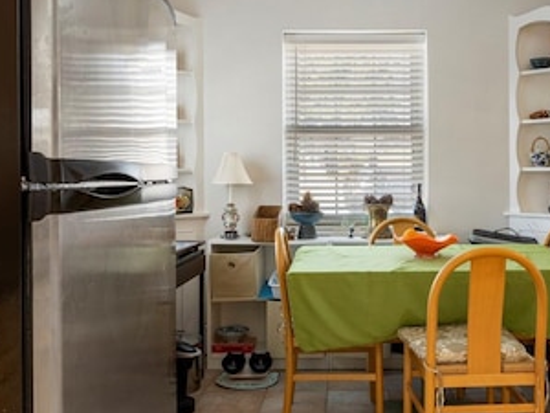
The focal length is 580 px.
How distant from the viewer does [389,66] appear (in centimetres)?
394

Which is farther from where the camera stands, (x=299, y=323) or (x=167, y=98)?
(x=299, y=323)

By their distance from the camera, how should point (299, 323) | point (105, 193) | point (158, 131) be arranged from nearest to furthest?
point (105, 193), point (158, 131), point (299, 323)

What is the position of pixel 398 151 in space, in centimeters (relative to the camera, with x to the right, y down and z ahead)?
(89, -39, 398)

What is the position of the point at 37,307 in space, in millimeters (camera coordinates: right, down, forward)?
(-486, 207, 1304)

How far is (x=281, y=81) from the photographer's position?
12.9 feet

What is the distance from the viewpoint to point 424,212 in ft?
12.4

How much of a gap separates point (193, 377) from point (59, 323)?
2188 mm

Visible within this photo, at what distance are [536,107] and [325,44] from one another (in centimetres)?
152

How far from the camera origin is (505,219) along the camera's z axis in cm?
383

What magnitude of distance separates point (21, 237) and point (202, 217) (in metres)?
2.69

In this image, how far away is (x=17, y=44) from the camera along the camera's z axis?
1260 mm

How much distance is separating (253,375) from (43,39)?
8.92 ft

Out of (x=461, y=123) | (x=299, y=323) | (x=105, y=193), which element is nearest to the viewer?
(x=105, y=193)

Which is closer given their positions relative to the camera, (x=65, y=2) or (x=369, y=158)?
(x=65, y=2)

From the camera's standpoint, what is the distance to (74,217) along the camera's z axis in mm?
1352

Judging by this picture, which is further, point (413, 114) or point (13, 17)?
point (413, 114)

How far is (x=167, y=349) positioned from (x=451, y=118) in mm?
2622

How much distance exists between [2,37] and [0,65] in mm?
56

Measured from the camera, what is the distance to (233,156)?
12.6 ft

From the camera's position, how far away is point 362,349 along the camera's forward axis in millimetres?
2783

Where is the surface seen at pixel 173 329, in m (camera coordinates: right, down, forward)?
(-0.35, 0.43, 2.16)

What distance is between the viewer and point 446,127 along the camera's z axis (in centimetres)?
385
